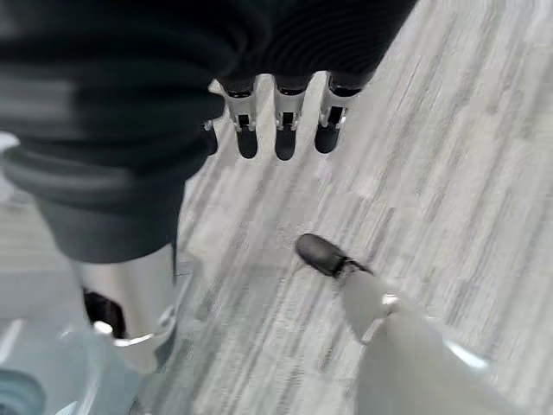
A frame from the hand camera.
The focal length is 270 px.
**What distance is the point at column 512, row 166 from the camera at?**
572 millimeters

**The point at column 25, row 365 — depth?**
274 millimeters

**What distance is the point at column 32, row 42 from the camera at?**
37 millimeters

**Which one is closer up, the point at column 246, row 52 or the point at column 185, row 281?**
The point at column 246, row 52

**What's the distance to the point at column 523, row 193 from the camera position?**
565 millimeters

